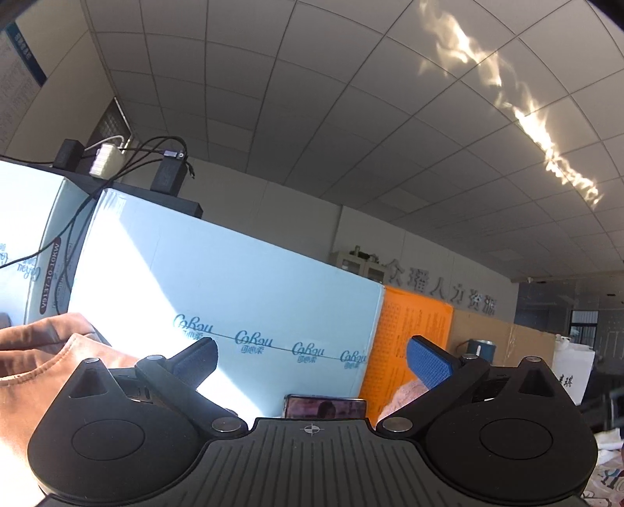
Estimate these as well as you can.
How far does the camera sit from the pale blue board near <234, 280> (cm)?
Approximately 37.2 cm.

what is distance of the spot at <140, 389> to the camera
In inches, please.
The camera is 3.0 in from the spot at <140, 389>.

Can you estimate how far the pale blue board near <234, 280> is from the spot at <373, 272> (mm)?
The distance is about 3850 mm.

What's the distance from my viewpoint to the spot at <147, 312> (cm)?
Somewhere near 31.7 cm.

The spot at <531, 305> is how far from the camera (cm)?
The spot at <531, 305> sits about 503.0 cm away.

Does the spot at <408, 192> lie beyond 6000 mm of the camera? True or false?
False

